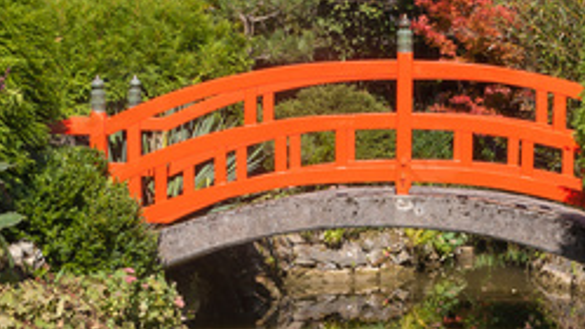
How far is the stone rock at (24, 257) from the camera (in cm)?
968.8
